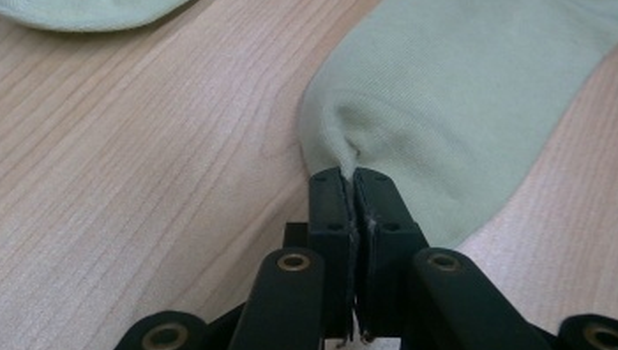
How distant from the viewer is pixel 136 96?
125 mm

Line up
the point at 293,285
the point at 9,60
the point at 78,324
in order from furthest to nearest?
the point at 9,60 → the point at 78,324 → the point at 293,285

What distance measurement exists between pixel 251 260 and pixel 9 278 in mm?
64

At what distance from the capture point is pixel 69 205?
0.359 feet

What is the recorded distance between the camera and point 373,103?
10.7 cm

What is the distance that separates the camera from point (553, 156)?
0.13 metres

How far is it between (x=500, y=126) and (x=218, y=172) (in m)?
0.09

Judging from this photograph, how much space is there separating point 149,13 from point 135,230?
7.7 centimetres

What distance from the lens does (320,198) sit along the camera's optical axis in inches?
3.48

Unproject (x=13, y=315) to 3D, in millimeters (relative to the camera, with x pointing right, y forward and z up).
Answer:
(-77, 98, -36)

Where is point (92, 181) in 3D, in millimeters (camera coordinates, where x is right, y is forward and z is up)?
(-64, 113, -2)

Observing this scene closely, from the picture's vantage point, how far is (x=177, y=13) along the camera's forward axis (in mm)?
139

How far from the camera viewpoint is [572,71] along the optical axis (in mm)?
139

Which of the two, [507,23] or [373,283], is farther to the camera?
[507,23]

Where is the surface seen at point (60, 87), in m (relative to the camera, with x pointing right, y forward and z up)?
(-0.080, 0.124, 0.028)

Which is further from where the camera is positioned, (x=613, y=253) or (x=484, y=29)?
(x=484, y=29)

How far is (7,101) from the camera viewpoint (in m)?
0.12

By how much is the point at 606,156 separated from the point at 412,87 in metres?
0.07

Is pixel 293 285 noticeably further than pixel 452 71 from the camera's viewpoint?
No

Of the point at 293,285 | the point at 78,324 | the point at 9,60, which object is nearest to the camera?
the point at 293,285

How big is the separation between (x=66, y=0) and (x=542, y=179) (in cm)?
17.3

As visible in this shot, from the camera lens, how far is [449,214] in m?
0.10
